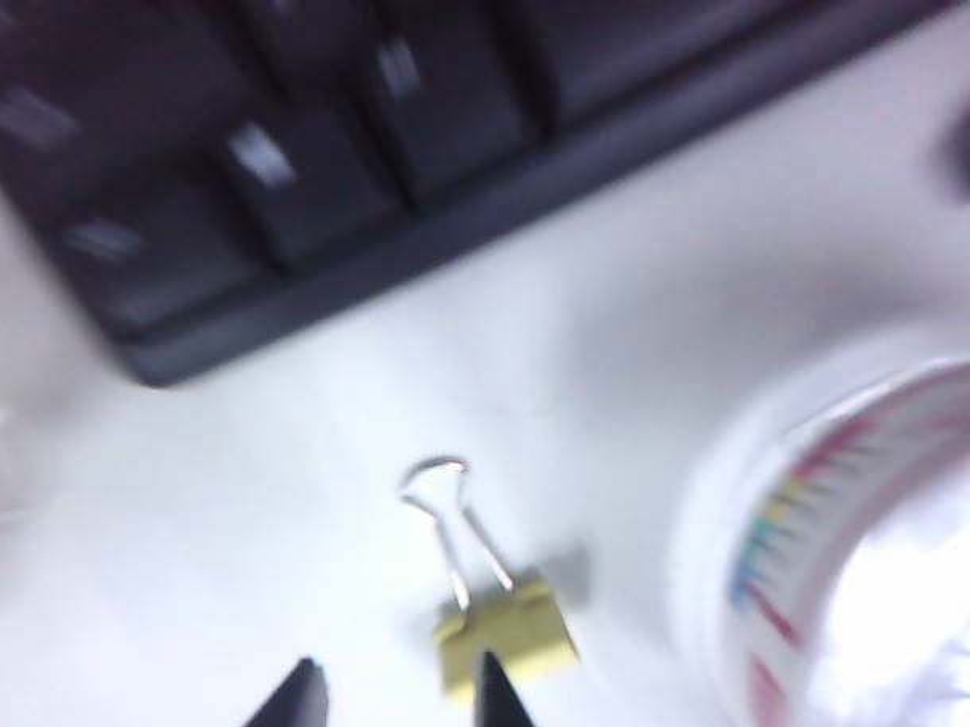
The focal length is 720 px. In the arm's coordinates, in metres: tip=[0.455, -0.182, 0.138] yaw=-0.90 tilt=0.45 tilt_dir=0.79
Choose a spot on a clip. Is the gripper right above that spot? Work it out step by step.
Clip: at (500, 631)
Going straight down, the gripper lands at: (440, 556)
Error right in the image ~ 0.012 m
Error up in the image ~ -0.014 m
Image right, in the arm's axes = (cos(yaw), sin(yaw)) = (cos(-0.90), sin(-0.90)) = (0.622, -0.783)
Image up, in the arm's axes = (-sin(yaw), cos(yaw)) = (0.783, 0.622)
Move = error right * image right + error up * image up = 0.012 * (0.622, -0.783) + (-0.014) * (0.783, 0.622) = (-0.003, -0.018) m
New position = tip + move = (0.455, -0.182) + (-0.003, -0.018) = (0.452, -0.200) m
Distance to move = sqrt((-0.003)**2 + (-0.018)**2) = 0.018 m
Lined up (within 0.02 m)? 0.018 < 0.02, so yes
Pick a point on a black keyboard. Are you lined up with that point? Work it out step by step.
Black keyboard: at (347, 144)
Going straight down, the gripper lands at: (440, 556)
Error right in the image ~ -0.013 m
Error up in the image ~ 0.073 m
Image right, in the arm's axes = (cos(yaw), sin(yaw)) = (cos(-0.90), sin(-0.90)) = (0.622, -0.783)
Image up, in the arm's axes = (-sin(yaw), cos(yaw)) = (0.783, 0.622)
Move = error right * image right + error up * image up = -0.013 * (0.622, -0.783) + 0.073 * (0.783, 0.622) = (0.049, 0.056) m
New position = tip + move = (0.455, -0.182) + (0.049, 0.056) = (0.504, -0.126) m
Distance to move = sqrt(0.049**2 + 0.056**2) = 0.074 m
Lined up (within 0.02 m)? 0.074 >= 0.02, so no
